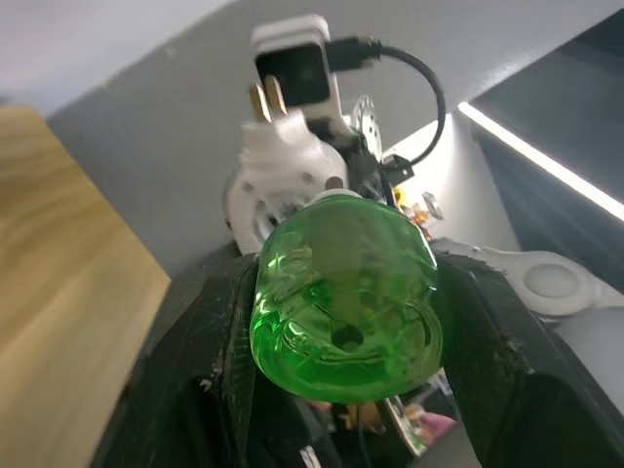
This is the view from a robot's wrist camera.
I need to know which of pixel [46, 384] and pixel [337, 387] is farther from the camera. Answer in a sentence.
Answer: Pixel [46, 384] is more distant.
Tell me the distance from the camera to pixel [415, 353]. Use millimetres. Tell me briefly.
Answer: Around 85 millimeters.
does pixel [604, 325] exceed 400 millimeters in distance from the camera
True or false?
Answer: false
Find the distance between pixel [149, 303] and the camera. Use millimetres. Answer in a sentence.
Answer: I'd say 500 millimeters.
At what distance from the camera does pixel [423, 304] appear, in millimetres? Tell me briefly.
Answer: Looks like 79 millimeters.
